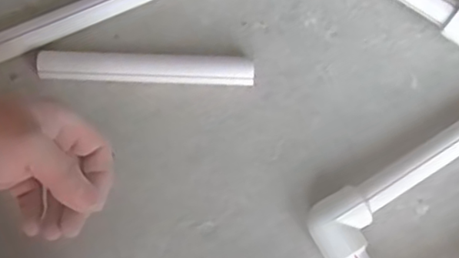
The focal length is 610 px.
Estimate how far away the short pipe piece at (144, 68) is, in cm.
55.4
